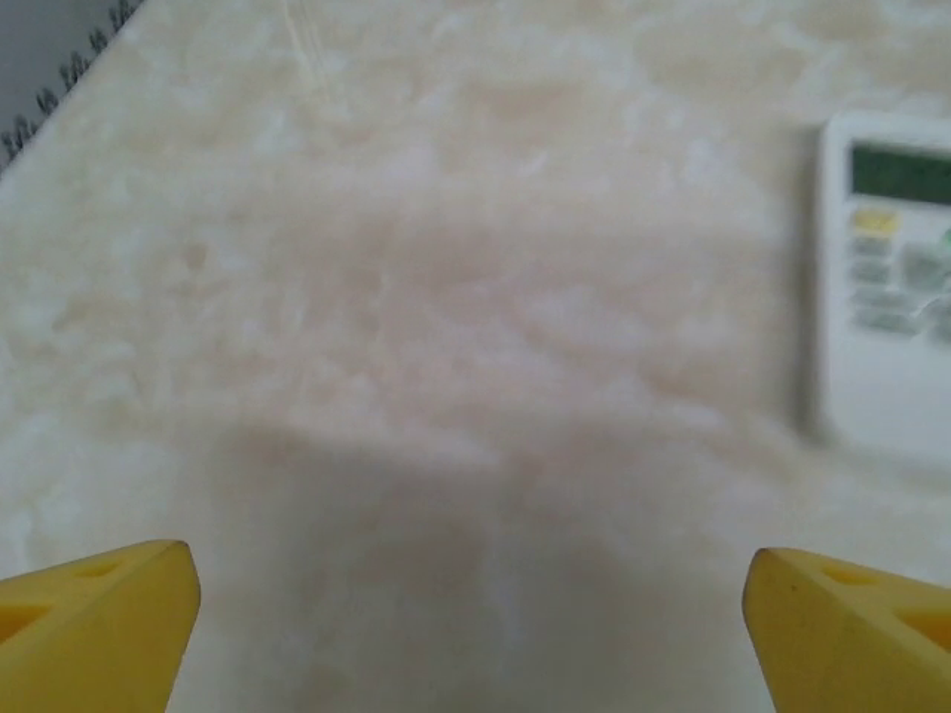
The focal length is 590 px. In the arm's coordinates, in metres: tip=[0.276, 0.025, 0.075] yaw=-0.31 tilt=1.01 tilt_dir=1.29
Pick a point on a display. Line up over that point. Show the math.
Display: at (883, 171)
Going straight down, the gripper lands at: (481, 628)
Gap right in the image ≈ 0.137 m
Gap up in the image ≈ 0.136 m
Image right, in the arm's axes = (cos(yaw), sin(yaw)) = (cos(-0.31), sin(-0.31)) = (0.952, -0.305)
Image up, in the arm's axes = (-sin(yaw), cos(yaw)) = (0.305, 0.952)
Move = gap right · image right + gap up · image up = 0.137 · (0.952, -0.305) + 0.136 · (0.305, 0.952) = (0.172, 0.088) m
New position = tip + move = (0.276, 0.025) + (0.172, 0.088) = (0.448, 0.113) m
Length of the move = √(0.172² + 0.088²) = 0.193 m
Lined up already (within 0.02 m)? 0.193 ≥ 0.02, so no
